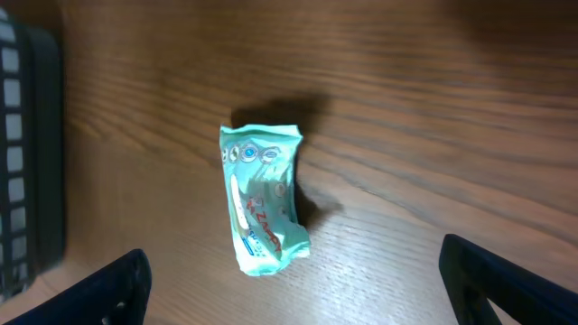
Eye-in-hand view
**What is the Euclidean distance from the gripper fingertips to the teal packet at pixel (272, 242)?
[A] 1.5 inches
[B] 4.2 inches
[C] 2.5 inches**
B

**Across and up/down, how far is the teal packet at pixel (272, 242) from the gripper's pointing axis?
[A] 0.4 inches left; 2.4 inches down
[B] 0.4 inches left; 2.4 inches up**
A

